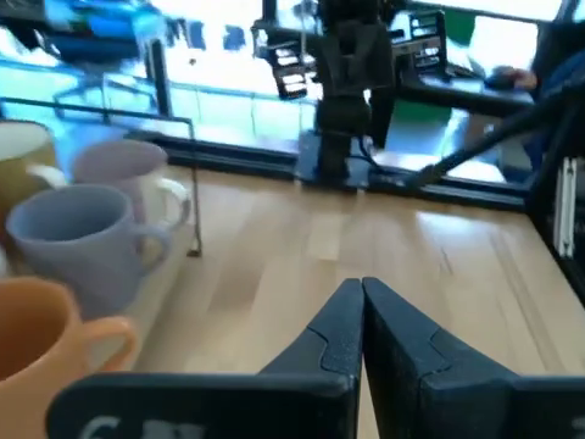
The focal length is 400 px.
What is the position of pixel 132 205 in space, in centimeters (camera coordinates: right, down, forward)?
(-15.3, -1.3, 38.9)

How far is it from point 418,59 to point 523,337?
34.2 centimetres

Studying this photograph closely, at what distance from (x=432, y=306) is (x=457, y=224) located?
0.210 m

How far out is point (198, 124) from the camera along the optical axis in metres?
0.824

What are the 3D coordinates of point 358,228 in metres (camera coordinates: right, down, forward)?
(0.103, 0.014, 0.603)

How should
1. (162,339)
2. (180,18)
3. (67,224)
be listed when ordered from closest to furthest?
(67,224)
(162,339)
(180,18)

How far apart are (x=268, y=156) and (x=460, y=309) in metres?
0.429

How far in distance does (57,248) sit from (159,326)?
0.511 feet

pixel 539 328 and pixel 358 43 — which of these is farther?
pixel 539 328

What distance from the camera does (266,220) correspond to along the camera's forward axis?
0.605 meters

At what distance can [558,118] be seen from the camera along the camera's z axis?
58.0 centimetres

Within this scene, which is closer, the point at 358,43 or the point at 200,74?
the point at 358,43

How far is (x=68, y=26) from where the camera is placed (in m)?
1.832

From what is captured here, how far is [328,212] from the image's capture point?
632 mm

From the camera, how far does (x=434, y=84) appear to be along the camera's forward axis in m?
1.053

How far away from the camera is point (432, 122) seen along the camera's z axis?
111.3 centimetres

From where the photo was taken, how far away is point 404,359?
6.4cm
